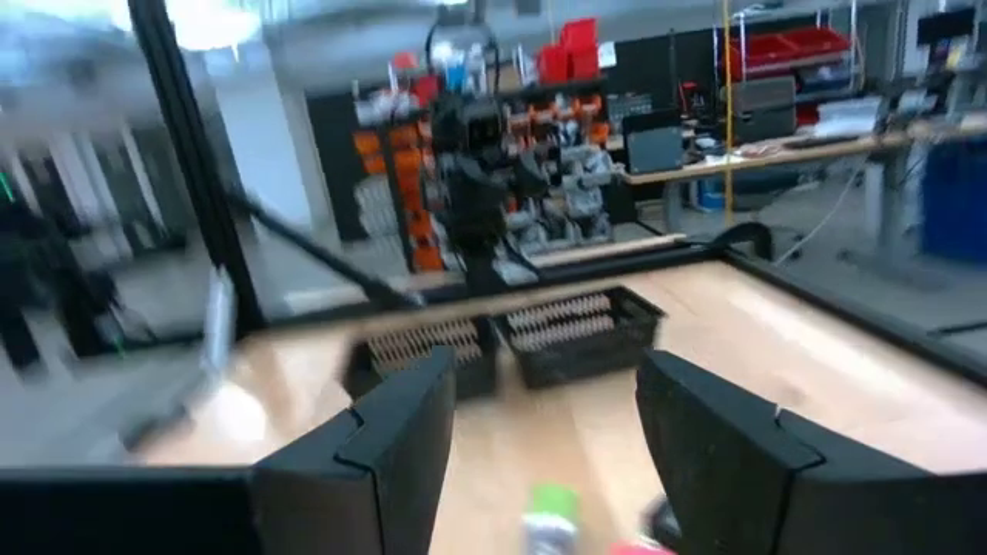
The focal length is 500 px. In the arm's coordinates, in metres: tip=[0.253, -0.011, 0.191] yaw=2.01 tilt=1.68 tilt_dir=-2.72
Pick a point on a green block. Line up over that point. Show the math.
Green block: pixel (546, 504)
Where the gripper would land: below the picture
Offset right in the picture ≈ -0.013 m
Offset up in the picture ≈ 0.147 m
Picture right, in the arm's axes = (cos(yaw), sin(yaw)) = (cos(2.01), sin(2.01)) = (-0.425, 0.905)
Picture up, in the arm's axes = (-sin(yaw), cos(yaw)) = (-0.905, -0.425)
Move = offset right × picture right + offset up × picture up = -0.013 × (-0.425, 0.905) + 0.147 × (-0.905, -0.425) = (-0.128, -0.074) m
Goal = tip + move = (0.253, -0.011) + (-0.128, -0.074) = (0.125, -0.085) m
Length of the move = √((-0.128)² + (-0.074)²) = 0.148 m
Lined up before moving (within 0.02 m)? 0.148 ≥ 0.02, so no
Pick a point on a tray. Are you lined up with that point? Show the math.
Tray: pixel (574, 355)
Where the gripper would land: below the picture
Offset right in the picture ≈ 0.032 m
Offset up in the picture ≈ 0.324 m
Picture right, in the arm's axes = (cos(yaw), sin(yaw)) = (cos(2.01), sin(2.01)) = (-0.425, 0.905)
Picture up, in the arm's axes = (-sin(yaw), cos(yaw)) = (-0.905, -0.425)
Move = offset right × picture right + offset up × picture up = 0.032 × (-0.425, 0.905) + 0.324 × (-0.905, -0.425) = (-0.307, -0.109) m
Goal = tip + move = (0.253, -0.011) + (-0.307, -0.109) = (-0.054, -0.120) m
Length of the move = √((-0.307)² + (-0.109)²) = 0.326 m
Lined up (within 0.02 m)? 0.326 ≥ 0.02, so no
